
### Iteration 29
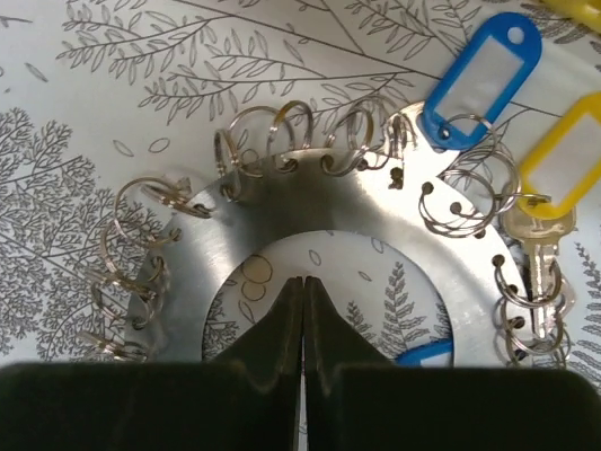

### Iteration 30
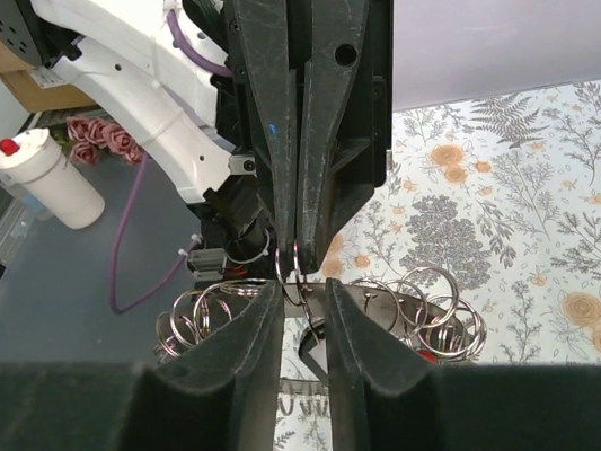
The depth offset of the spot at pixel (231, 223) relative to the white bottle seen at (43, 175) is -15.6cm.
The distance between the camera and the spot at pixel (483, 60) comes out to 71.5cm.
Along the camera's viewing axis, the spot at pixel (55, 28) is 38.6cm out.

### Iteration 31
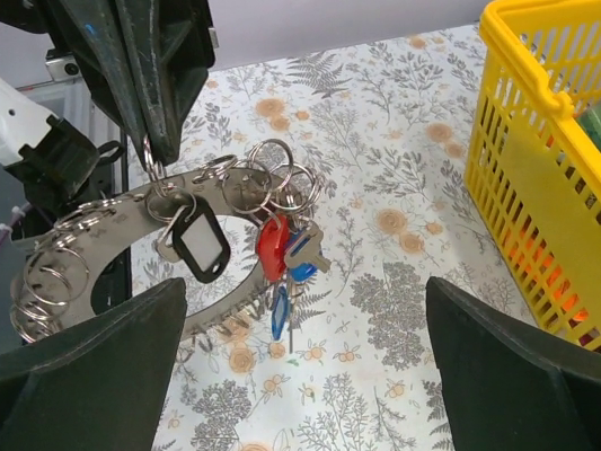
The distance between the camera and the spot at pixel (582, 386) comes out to 6.3cm.
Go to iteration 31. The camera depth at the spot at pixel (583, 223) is 35.5cm.
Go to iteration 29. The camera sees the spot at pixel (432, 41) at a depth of 14.3cm.
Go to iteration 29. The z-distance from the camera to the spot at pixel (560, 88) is 14.5cm.
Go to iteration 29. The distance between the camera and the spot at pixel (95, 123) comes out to 14.7cm.
